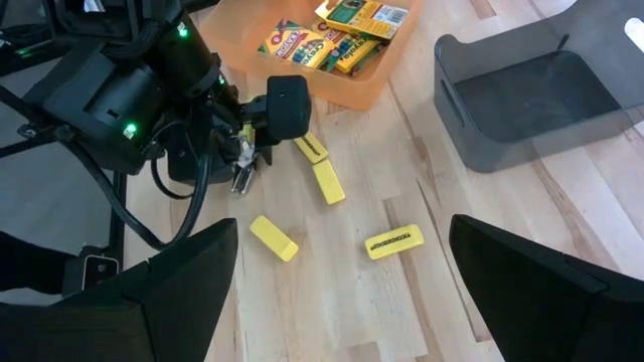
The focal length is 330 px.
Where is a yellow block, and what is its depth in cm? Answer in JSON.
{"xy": [274, 237], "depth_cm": 35.8}
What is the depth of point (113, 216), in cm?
41.4
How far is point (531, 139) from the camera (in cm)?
28.7
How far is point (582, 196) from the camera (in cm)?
32.7
